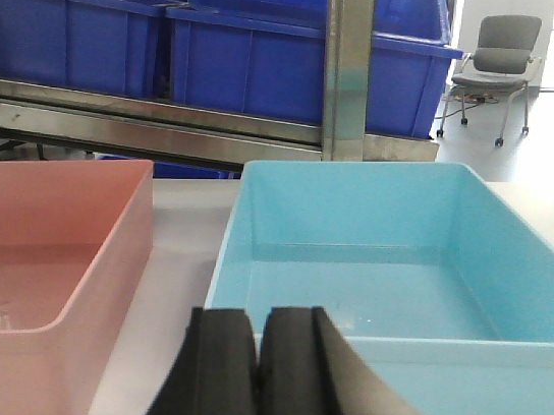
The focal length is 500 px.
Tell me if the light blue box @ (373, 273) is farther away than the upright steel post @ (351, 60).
no
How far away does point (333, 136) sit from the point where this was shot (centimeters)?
about 77 cm
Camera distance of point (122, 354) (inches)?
about 16 in
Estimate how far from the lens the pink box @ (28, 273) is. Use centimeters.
about 51 cm
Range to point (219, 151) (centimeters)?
about 78 cm
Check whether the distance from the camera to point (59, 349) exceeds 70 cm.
no
